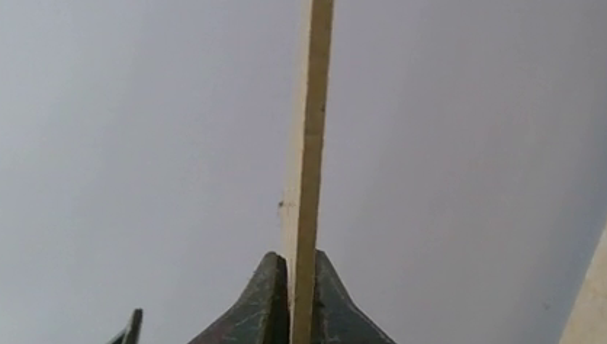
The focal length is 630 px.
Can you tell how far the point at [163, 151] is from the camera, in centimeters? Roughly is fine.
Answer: 75
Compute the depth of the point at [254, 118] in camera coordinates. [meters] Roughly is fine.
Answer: 0.76
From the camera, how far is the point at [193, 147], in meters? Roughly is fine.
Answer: 0.76
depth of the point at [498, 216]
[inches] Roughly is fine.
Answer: 31
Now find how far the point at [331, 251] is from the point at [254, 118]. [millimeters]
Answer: 189
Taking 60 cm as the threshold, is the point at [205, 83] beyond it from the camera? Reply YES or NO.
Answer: YES
